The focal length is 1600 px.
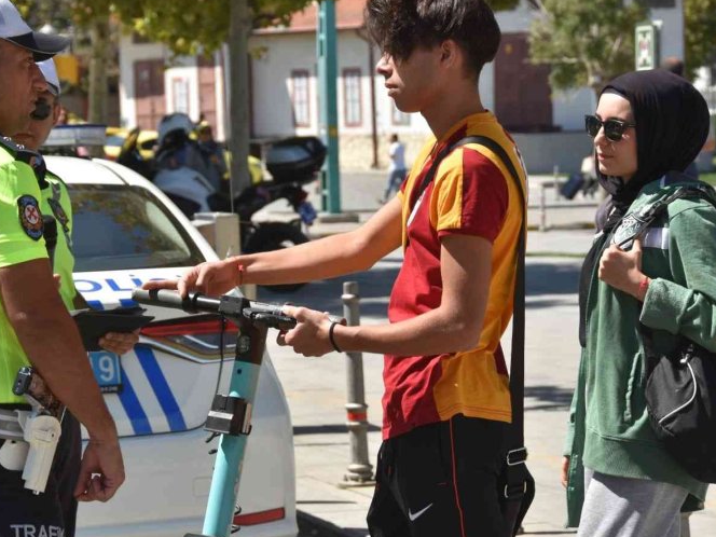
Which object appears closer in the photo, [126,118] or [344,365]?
[344,365]

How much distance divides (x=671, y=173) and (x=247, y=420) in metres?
1.36

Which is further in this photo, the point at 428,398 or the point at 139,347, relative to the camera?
the point at 139,347

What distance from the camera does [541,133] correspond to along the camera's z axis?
49.3 metres

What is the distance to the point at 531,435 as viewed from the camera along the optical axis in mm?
8925

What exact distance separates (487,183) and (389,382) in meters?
0.53

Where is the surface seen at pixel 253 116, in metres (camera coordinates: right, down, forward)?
(-3.83, -5.58, 58.61)

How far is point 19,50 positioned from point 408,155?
4813 centimetres

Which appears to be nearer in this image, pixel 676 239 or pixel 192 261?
pixel 676 239

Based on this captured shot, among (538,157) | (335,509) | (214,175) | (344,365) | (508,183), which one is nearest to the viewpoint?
(508,183)

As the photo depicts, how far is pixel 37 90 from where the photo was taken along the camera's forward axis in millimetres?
3517

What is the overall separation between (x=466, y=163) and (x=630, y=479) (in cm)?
99

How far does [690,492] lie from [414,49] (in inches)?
51.3

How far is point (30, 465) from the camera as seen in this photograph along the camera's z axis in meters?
3.27

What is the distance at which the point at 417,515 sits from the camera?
3535 millimetres

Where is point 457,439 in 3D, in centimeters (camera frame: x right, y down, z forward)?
(22, 37, 350)

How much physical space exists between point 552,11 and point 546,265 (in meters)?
25.8

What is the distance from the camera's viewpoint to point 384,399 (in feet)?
12.0

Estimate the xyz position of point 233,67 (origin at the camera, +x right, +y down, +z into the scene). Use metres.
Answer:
(-1.37, -2.21, 17.49)

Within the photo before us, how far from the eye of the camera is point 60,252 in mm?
3864

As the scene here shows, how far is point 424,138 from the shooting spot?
49560 mm

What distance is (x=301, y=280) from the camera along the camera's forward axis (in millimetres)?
3976

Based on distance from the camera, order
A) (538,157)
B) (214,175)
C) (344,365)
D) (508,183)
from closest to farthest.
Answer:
(508,183) < (344,365) < (214,175) < (538,157)
